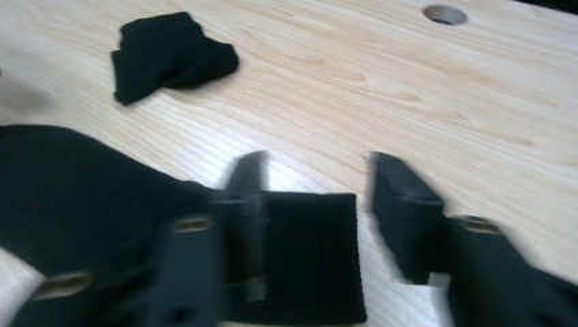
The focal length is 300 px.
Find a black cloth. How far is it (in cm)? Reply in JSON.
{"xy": [166, 57], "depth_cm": 24.6}
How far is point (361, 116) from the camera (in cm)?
23.3
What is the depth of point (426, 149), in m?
0.213
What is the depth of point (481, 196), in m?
0.189
